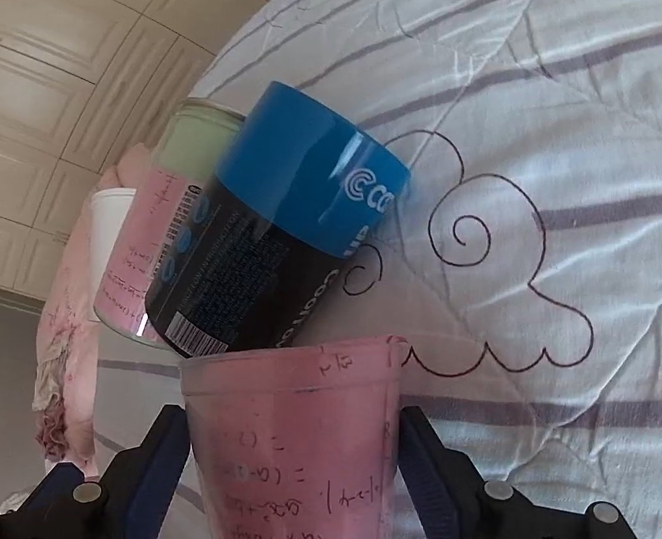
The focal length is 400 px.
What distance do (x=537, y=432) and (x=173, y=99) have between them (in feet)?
6.740

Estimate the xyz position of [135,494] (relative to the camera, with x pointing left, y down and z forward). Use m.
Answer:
(0.041, 0.048, 0.068)

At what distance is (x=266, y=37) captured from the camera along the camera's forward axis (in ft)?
1.030

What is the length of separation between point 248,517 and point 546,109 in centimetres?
16.6

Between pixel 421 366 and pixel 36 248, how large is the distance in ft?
7.275

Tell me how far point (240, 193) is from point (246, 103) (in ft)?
0.630

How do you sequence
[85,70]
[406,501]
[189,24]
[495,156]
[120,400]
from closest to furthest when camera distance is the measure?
[406,501] < [495,156] < [120,400] < [85,70] < [189,24]

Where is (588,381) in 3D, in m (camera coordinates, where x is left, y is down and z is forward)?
(-0.075, 0.029, 0.094)

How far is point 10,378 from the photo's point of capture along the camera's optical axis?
7.506ft

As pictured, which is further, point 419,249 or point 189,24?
point 189,24

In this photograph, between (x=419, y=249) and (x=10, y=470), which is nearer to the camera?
(x=419, y=249)

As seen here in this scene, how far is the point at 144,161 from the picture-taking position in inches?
50.55

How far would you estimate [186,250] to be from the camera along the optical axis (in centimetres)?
14.4

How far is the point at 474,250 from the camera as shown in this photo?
13.2cm

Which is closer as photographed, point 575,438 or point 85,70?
point 575,438

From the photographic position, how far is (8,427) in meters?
1.980

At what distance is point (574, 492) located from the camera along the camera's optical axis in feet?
0.274

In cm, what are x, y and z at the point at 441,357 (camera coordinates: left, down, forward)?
(-3.8, 2.9, 12.8)

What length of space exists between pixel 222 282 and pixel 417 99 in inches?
4.75

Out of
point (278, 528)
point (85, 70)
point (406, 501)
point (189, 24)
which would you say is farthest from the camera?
point (189, 24)

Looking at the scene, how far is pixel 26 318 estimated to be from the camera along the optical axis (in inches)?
112.45

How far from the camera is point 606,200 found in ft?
0.341

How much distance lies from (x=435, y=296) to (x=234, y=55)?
1.097 feet
